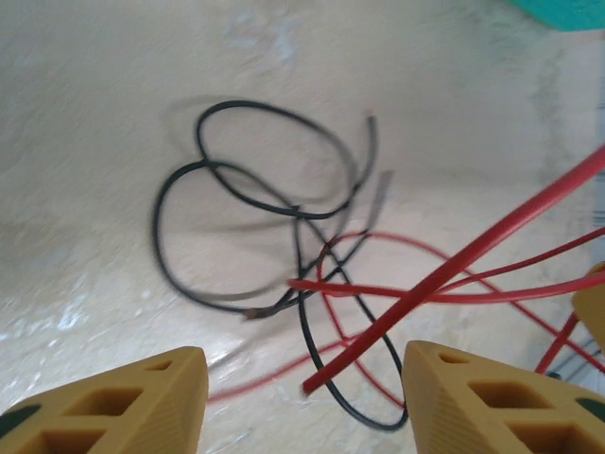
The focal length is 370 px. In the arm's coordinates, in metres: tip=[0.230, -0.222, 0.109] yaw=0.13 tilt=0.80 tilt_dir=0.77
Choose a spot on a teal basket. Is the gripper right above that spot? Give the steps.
Teal basket: pixel (577, 16)
Spot straight below the gripper: (169, 296)
Offset right in the image ≈ 0.377 m
Offset up in the image ≈ 0.235 m
Image right, in the arm's axes = (cos(yaw), sin(yaw)) = (cos(0.13), sin(0.13)) = (0.992, 0.130)
Image up, in the arm's axes = (-sin(yaw), cos(yaw)) = (-0.130, 0.992)
Move = offset right × image right + offset up × image up = 0.377 × (0.992, 0.130) + 0.235 × (-0.130, 0.992) = (0.343, 0.282) m
New position = tip + move = (0.230, -0.222) + (0.343, 0.282) = (0.573, 0.060) m
Distance to move = √(0.343² + 0.282²) = 0.444 m
Lined up (within 0.02 m)? 0.444 ≥ 0.02, so no
